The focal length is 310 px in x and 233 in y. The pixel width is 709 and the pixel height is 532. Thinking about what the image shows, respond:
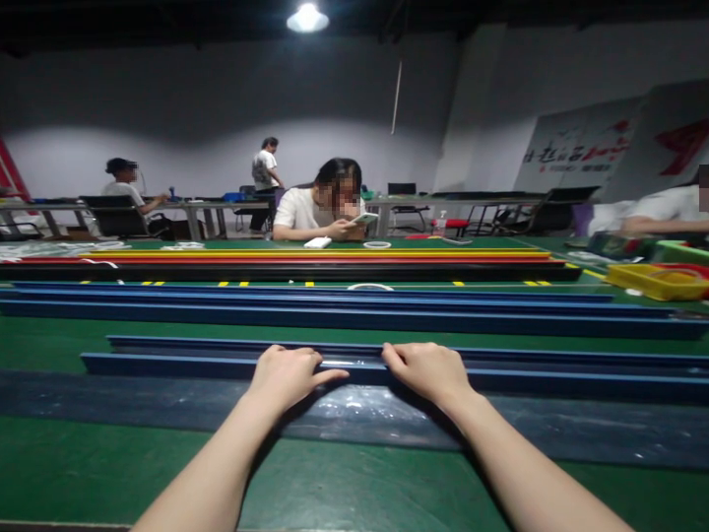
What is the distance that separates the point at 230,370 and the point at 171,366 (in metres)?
0.084

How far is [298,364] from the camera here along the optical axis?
33.1 cm

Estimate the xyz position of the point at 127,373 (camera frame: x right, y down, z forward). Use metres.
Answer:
(-0.310, 0.195, 0.363)

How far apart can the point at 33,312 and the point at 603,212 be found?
2495mm

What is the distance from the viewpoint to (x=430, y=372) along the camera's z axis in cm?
34.9

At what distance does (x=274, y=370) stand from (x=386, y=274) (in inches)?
23.46

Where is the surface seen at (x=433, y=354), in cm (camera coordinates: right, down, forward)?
(8.7, 13.3, 36.2)

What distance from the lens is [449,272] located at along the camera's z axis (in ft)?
3.026

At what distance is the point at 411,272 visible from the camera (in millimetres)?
908

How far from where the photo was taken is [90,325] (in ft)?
1.567

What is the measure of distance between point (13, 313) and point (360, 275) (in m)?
0.779

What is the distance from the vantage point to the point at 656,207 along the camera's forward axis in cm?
166.5

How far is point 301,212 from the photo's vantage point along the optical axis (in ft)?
4.959

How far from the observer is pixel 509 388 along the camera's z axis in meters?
0.397

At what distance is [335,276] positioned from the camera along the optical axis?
0.849 metres

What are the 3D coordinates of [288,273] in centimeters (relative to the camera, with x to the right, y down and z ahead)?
(-18.2, 2.8, 83.9)
